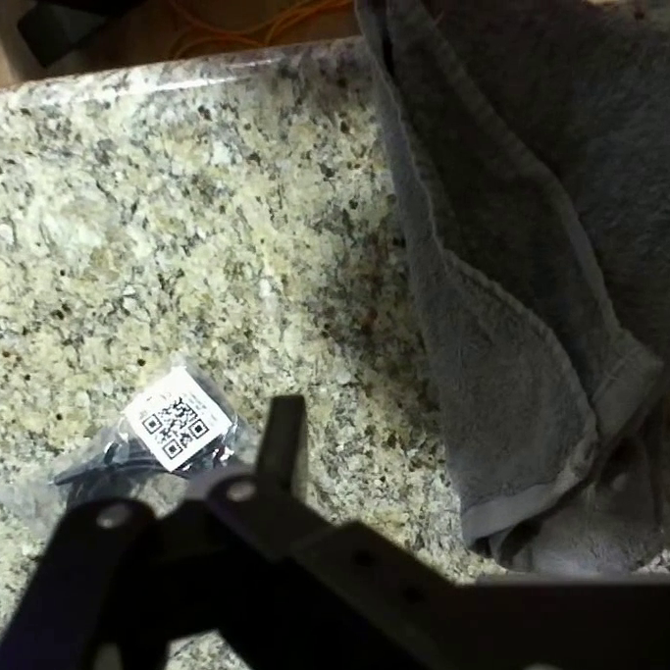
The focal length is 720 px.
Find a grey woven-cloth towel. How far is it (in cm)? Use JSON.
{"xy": [614, 182], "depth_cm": 37.0}
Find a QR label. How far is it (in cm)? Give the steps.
Location: (178, 420)
Opposite edges: (150, 386), (200, 449)
Span in pixels = √((200 - 150)² + (449 - 386)²) = 80 px
Physical span ≈ 5.2 cm
Depth = focal length × physical span / span in pixels = 720 × 5.2 / 80 = 46.8 cm
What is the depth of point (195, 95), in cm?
42.4
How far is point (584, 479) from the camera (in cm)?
34.5
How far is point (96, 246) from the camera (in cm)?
45.8
